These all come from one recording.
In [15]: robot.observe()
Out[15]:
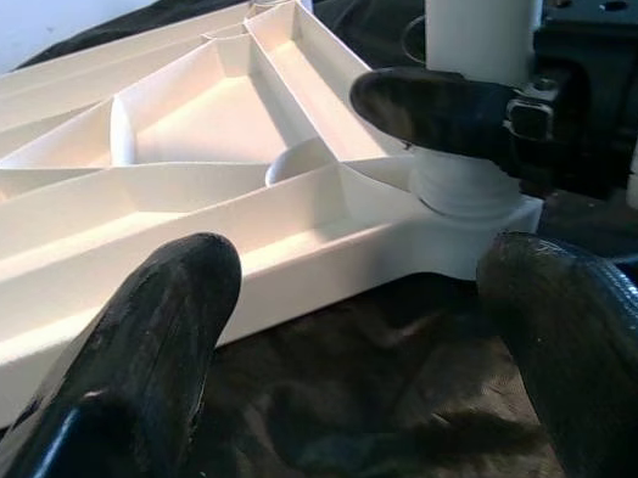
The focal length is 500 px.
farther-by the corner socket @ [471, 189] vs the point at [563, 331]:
11.1 cm
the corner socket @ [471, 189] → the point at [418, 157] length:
2.4 cm
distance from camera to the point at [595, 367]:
6.8 cm
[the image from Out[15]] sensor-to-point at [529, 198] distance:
19.1 cm
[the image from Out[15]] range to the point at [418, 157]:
19.4 cm
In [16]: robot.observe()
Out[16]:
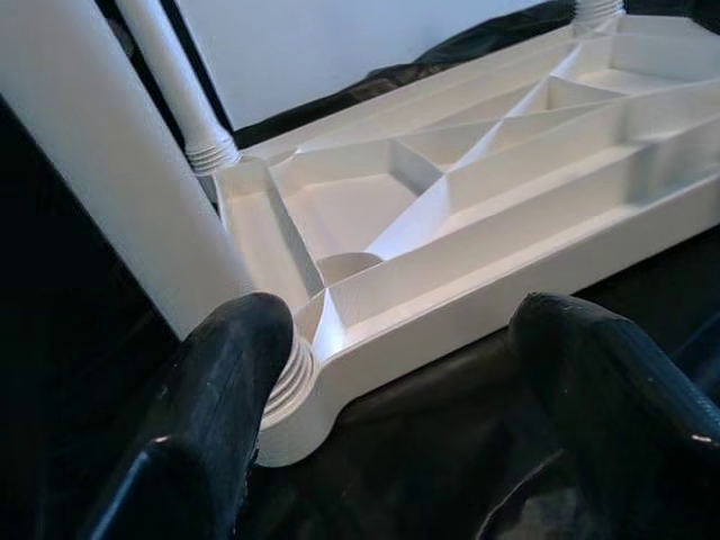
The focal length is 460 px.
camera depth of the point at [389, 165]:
35.6 cm
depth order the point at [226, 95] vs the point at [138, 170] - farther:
The point at [226, 95]
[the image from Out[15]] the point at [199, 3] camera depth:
57.7 cm
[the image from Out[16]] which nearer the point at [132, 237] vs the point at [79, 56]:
The point at [79, 56]
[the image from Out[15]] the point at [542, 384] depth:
8.1 cm
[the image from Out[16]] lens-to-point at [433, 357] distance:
21.0 cm
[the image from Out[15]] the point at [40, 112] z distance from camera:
37.5 cm
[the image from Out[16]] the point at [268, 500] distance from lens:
18.9 cm
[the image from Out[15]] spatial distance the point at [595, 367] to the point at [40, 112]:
41.2 cm
